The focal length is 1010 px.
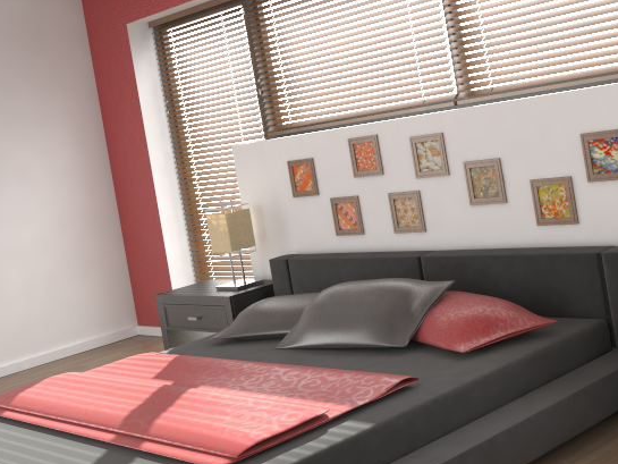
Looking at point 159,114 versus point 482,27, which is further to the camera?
point 159,114

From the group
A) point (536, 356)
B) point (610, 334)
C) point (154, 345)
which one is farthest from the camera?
point (154, 345)

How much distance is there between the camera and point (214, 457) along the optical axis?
2.98m

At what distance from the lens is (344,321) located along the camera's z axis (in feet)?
13.7

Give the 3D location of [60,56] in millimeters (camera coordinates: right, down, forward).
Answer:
(-1690, -1194, 6716)

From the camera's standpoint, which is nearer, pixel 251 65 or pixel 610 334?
pixel 610 334

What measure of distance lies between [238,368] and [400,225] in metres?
1.33

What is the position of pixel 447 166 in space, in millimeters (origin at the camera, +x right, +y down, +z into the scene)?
(636, -304, 4650)

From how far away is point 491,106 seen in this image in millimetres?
4417

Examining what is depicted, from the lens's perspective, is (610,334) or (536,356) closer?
(536,356)

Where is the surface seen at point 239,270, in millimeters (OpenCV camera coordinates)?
(-439, 242, 6382)

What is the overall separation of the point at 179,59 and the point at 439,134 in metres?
2.48

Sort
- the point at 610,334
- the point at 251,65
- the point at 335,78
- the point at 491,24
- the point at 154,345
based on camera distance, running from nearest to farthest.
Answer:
the point at 610,334, the point at 491,24, the point at 335,78, the point at 251,65, the point at 154,345

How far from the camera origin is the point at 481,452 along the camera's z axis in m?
3.17

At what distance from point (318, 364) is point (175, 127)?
305 cm

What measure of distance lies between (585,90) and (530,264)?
75 centimetres

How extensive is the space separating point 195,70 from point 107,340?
1963 mm

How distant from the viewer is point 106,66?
6763 millimetres

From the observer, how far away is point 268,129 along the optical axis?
599 cm

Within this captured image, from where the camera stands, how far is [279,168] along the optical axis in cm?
551

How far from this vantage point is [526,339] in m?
3.86

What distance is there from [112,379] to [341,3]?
2.39 meters

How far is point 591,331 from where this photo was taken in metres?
3.90
